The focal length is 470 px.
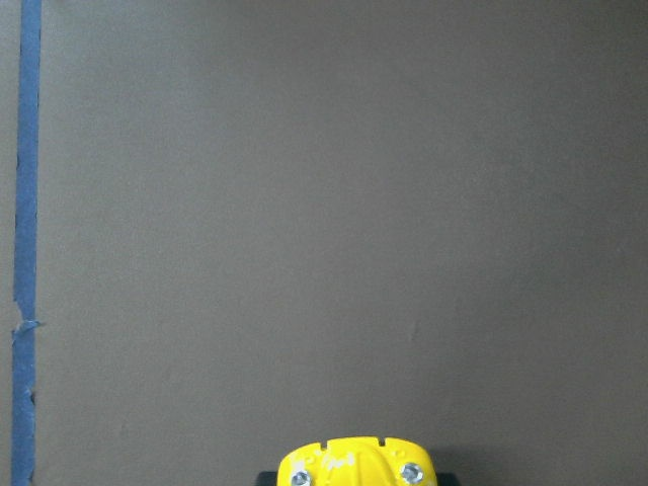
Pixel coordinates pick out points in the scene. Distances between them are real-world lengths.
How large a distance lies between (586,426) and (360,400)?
0.288 feet

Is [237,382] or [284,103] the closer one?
[237,382]

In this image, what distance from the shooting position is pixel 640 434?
0.591 ft

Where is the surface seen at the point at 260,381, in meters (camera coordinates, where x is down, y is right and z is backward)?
(0.056, -0.026, -0.193)

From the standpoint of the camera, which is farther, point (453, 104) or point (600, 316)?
point (453, 104)

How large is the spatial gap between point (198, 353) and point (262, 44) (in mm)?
146

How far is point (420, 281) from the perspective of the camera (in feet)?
0.648

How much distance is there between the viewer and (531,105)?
211 mm

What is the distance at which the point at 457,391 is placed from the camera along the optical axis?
188 mm

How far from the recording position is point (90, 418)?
194mm

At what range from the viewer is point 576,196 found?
0.659ft

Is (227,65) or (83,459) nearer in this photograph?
(83,459)

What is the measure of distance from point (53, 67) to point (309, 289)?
0.549 feet

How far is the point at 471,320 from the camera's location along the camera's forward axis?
0.193 metres

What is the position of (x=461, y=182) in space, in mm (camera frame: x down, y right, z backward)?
(-27, 60, -205)

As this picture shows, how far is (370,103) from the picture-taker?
0.707ft

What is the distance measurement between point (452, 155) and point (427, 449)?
0.403 feet

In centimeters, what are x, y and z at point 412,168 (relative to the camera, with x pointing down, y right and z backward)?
(-3.4, 3.9, -20.8)

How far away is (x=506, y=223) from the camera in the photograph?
0.200 m

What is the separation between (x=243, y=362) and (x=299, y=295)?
0.118 feet

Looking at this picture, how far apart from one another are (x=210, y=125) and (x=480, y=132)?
123 millimetres
